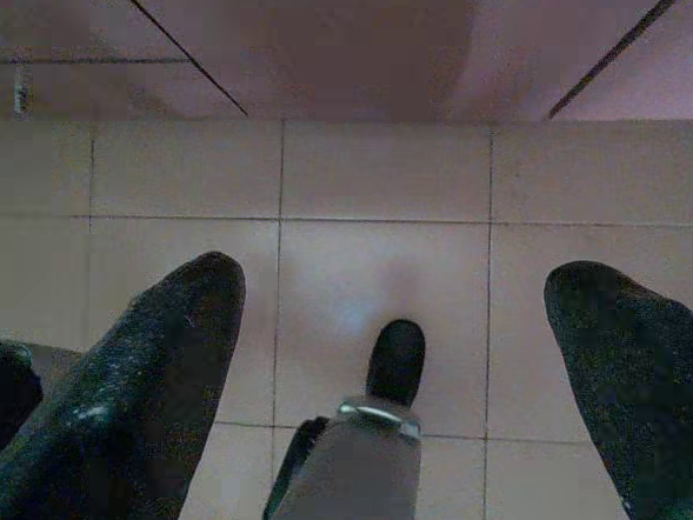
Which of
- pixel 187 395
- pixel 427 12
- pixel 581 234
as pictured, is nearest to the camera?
pixel 187 395

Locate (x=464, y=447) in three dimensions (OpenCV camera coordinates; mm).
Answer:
(162, 258, 659)

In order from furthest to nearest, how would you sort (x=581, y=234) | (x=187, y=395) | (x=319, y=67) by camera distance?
(x=581, y=234) → (x=319, y=67) → (x=187, y=395)

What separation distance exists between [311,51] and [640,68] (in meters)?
0.31

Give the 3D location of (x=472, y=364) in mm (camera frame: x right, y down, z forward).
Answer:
(173, 142, 655)

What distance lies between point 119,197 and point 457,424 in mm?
585

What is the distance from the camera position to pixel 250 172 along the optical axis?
2.245 ft

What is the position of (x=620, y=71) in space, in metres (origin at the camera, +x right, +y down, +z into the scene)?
(0.259, -0.179, 0.438)

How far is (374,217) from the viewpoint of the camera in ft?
2.19

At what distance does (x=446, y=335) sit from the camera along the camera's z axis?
2.160 feet

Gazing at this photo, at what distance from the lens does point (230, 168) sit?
0.69 metres

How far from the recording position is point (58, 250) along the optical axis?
714 mm

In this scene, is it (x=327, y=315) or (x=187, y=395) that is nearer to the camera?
(x=187, y=395)

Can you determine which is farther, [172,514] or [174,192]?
[174,192]

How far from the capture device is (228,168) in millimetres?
687

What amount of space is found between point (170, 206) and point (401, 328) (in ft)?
1.24

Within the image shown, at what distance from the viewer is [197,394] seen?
74mm

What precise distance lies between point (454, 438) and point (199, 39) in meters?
0.58

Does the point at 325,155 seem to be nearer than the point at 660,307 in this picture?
No

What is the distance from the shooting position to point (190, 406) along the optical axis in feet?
0.24

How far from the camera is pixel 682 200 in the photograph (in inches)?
24.83

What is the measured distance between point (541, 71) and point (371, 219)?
11.59 inches

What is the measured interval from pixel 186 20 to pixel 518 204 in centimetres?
46.8
